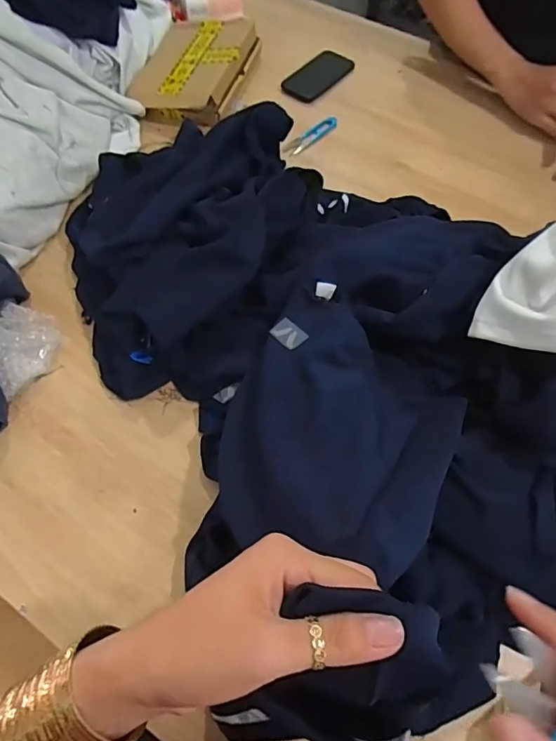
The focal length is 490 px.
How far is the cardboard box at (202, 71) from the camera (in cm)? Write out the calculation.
Edge pixels: (130, 96), (253, 23)
Physical span across the view ≈ 27.0 cm
Span in the image = √((253 - 130)² + (96 - 23)²) = 143 px
Depth = focal length × physical span / span in the image = 490 × 27.0 / 143 = 92.5 cm
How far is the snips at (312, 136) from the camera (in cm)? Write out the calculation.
Edge pixels: (283, 155), (337, 119)
Physical span across the view ≈ 11.5 cm
Span in the image = √((337 - 283)² + (155 - 119)²) = 65 px
Depth = focal length × physical span / span in the image = 490 × 11.5 / 65 = 86.7 cm
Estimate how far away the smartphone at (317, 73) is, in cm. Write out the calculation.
Edge pixels: (290, 96), (344, 56)
Physical span across the view ≈ 13.1 cm
Span in the image = √((344 - 290)² + (96 - 56)²) = 67 px
Depth = focal length × physical span / span in the image = 490 × 13.1 / 67 = 95.8 cm
